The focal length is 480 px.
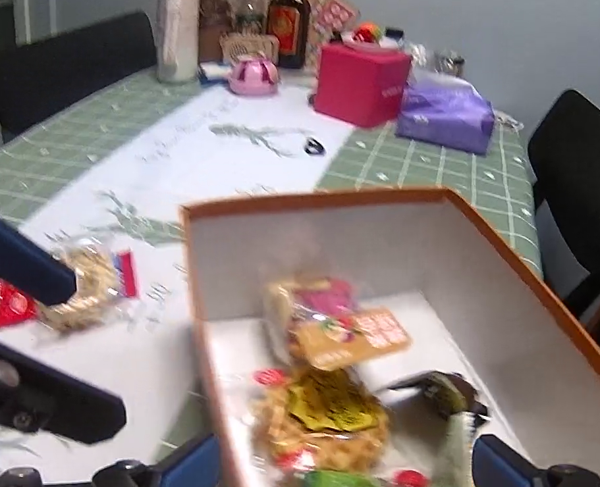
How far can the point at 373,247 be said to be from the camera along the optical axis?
40.0 cm

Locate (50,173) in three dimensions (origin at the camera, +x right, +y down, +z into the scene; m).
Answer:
(-0.339, -0.106, 0.610)

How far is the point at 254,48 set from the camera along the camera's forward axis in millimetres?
1007

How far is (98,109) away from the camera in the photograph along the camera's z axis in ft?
2.649

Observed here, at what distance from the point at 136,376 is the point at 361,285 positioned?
0.202 m

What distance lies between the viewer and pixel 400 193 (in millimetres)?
377

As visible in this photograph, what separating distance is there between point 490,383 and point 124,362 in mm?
284

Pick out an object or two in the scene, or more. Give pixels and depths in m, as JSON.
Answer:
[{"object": "pink dish", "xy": [254, 76], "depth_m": 0.845}, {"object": "yellow-labelled cracker bag", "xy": [320, 413], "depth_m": 0.296}, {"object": "pink box", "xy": [363, 81], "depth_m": 0.744}, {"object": "dark bottle", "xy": [288, 22], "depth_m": 0.997}, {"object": "purple tissue pack", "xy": [445, 114], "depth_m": 0.725}, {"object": "orange packet", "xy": [356, 337], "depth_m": 0.302}]

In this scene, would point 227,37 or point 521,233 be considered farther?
point 227,37

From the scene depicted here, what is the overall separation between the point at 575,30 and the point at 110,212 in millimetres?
918

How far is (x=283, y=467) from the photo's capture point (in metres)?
0.278

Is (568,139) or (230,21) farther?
(230,21)

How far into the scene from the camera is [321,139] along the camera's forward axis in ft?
2.392

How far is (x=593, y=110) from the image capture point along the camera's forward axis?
704 mm

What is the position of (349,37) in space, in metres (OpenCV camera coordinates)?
(0.074, -0.345, 0.767)

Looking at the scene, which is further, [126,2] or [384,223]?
[126,2]

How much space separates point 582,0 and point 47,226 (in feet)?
3.307

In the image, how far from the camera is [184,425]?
1.042ft
